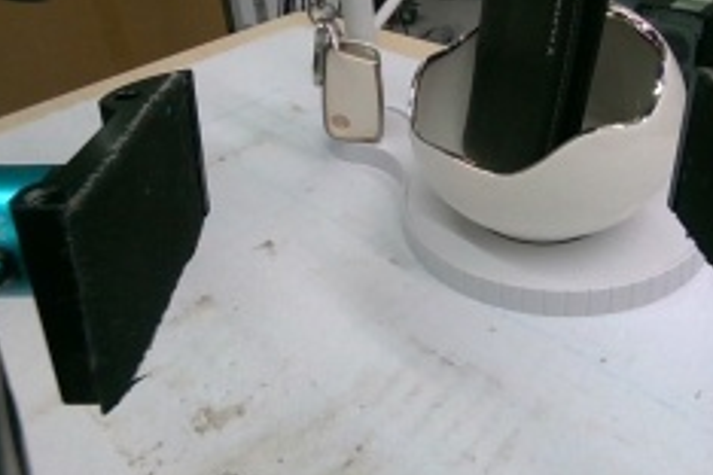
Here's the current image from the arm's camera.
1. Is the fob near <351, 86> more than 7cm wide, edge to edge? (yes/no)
No.
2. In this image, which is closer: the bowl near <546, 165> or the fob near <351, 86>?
The bowl.
